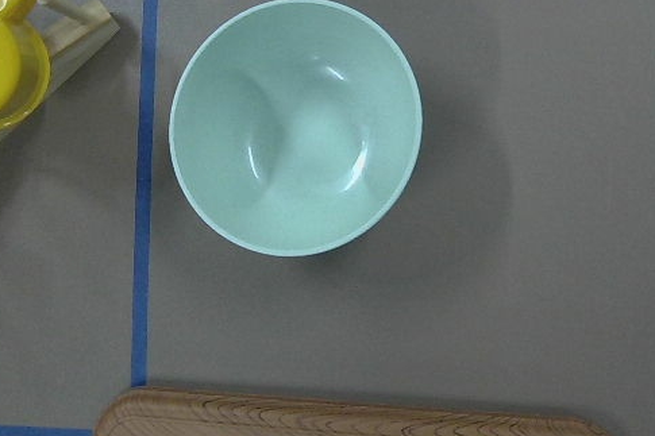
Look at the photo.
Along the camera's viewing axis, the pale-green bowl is 14.8 in out.
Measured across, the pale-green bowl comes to 5.3 in.
